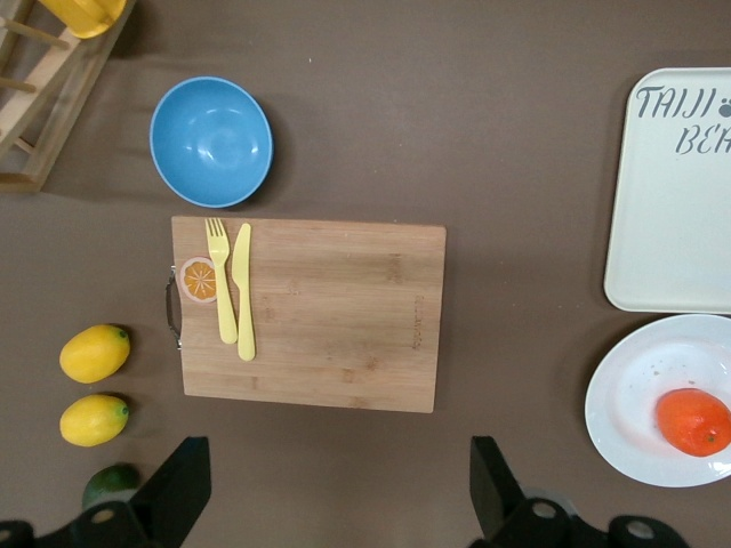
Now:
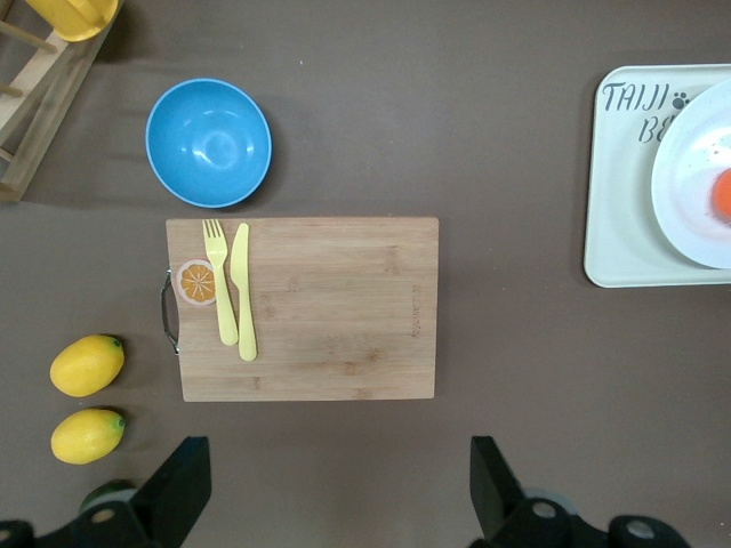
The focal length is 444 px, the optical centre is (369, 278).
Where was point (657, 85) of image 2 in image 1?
[701, 89]
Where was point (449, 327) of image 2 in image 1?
[453, 340]
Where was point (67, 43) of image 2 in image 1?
[80, 40]
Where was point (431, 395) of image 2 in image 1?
[430, 410]
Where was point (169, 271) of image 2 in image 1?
[173, 266]
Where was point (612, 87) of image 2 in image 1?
[648, 91]
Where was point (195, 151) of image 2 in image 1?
[200, 149]
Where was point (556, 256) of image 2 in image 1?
[573, 273]
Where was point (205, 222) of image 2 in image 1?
[207, 220]
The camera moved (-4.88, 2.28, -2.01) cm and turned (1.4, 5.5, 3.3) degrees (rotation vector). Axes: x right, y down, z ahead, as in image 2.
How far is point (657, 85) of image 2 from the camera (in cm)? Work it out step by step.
Match in image 1: (701, 89)
Lens distortion: small
Corrected for the turn = (701, 89) rotated by (-1.4, -5.5, -3.3) degrees = (626, 97)
Disparity in x = 626 − 657 = -31 px
Pixels from centre = 626 − 369 = 257 px
Depth = (focal length × move right − pixels from centre × move ahead) ÷ disparity = (444 × (-4.88) − 257 × (-2.01)) ÷ (-31) = (-2166.72 − (-516.57)) ÷ (-31) = -1650.15 ÷ (-31) = 53.2 cm
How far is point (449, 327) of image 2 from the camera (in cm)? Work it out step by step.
Match in image 1: (453, 340)
Lens distortion: small
Corrected for the turn = (453, 340) rotated by (-1.4, -5.5, -3.3) degrees = (413, 346)
Disparity in x = 413 − 449 = -36 px
Pixels from centre = 413 − 369 = 44 px
Depth = (focal length × move right − pixels from centre × move ahead) ÷ disparity = (444 × (-4.88) − 44 × (-2.01)) ÷ (-36) = (-2166.72 − (-88.44)) ÷ (-36) = -2078.28 ÷ (-36) = 57.7 cm
